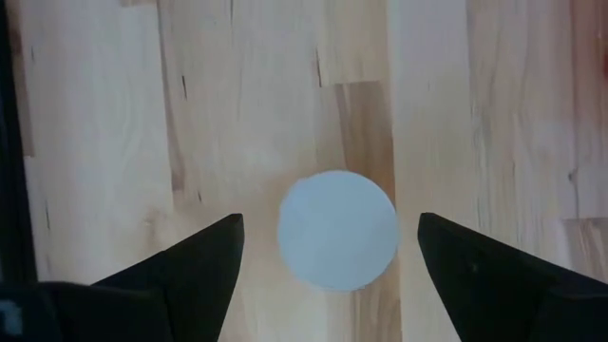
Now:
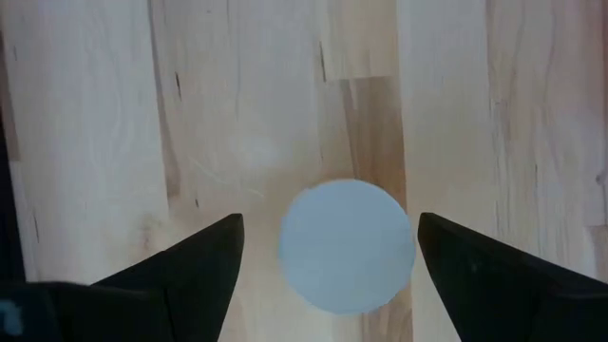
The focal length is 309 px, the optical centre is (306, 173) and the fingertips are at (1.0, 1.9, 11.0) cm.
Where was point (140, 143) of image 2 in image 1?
[147, 141]
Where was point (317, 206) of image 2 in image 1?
[312, 193]
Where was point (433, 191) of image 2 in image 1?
[421, 187]
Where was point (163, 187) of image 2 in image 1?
[169, 182]
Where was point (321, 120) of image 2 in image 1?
[317, 121]
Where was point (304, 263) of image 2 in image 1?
[300, 244]
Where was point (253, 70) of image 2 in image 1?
[254, 75]
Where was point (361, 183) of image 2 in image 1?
[352, 175]
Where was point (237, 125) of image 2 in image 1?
[239, 125]
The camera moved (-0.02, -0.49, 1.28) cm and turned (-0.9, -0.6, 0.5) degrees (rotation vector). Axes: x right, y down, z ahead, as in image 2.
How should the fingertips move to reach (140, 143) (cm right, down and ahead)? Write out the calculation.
In image 1: (147, 141)
Lens distortion: small
With the camera's turn undone = (147, 141) rotated by (0.9, 0.6, -0.5) degrees = (151, 138)
Parallax in x = 151 - 140 = 11 px
Pixels from centre = 151 - 306 = -155 px
Depth = (focal length * move right - pixels from centre * move ahead) / parallax = (309 * (-0.02) - (-155) * 1.28) / 11 = (-6.18 - (-198.4)) / 11 = 192.22 / 11 = 17.5 cm
Right of the camera = (x - centre x) * depth / focal length = (140 - 306) * 17.5 / 309 = -9.4 cm
Down from the camera = (y - centre y) * depth / focal length = (143 - 173) * 17.5 / 309 = -1.7 cm
Offset = (right, down, depth) - fingertips = (-9.4, -1.7, 17.5) - (1.0, 1.9, 11.0) = (-10.4, -3.6, 6.5) cm
Would closing now pinch that exact spot? no
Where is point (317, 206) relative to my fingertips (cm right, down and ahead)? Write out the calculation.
In image 1: (312, 193)
Lens distortion: small
With the camera's turn undone = (312, 193) rotated by (0.9, 0.6, -0.5) degrees = (315, 188)
Parallax in y = 188 - 206 = -18 px
Pixels from centre = 188 - 173 = 15 px
Depth = (focal length * move down - pixels from centre * move ahead) / parallax = (309 * (-0.49) - 15 * 1.28) / (-18) = (-151.41 - 19.2) / (-18) = -170.61 / (-18) = 9.5 cm
Right of the camera = (x - centre x) * depth / focal length = (317 - 306) * 9.5 / 309 = 0.3 cm
Down from the camera = (y - centre y) * depth / focal length = (206 - 173) * 9.5 / 309 = 1.0 cm
Offset = (right, down, depth) - fingertips = (0.3, 1.0, 9.5) - (1.0, 1.9, 11.0) = (-0.7, -0.9, -1.5) cm
Would closing now pinch that exact spot? maybe
